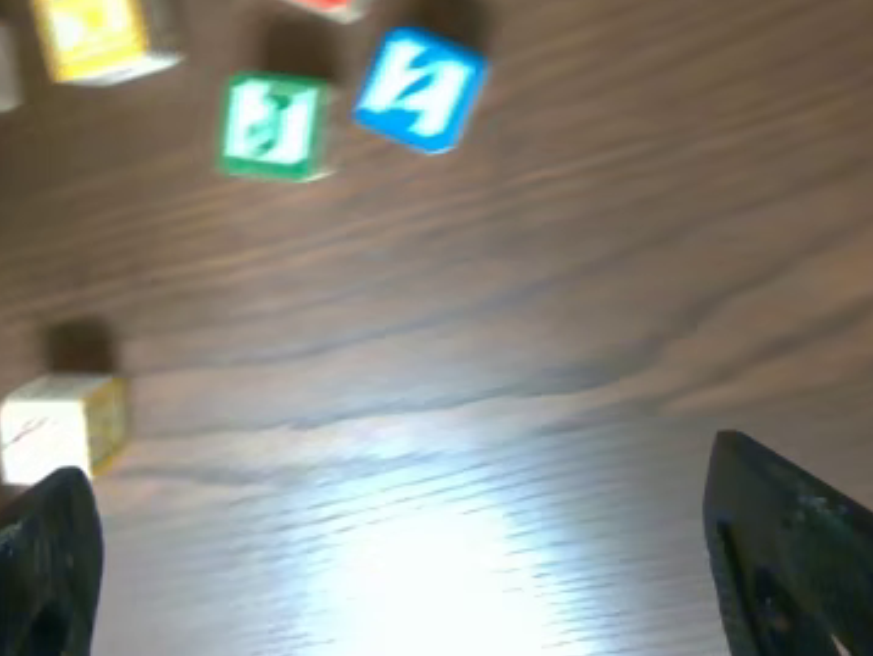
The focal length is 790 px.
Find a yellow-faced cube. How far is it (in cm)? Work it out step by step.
Location: (101, 10)
Edges: (41, 43), (166, 8)
Size in the image = sqrt((166 - 41)^2 + (43 - 8)^2) = 130 px
Real size: about 4.1 cm
Depth = focal length * real size / size in the image = 790 * 4.1 / 130 = 24.9 cm
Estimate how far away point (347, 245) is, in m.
0.28
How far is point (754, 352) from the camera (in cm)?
25.9
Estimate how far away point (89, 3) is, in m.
0.25
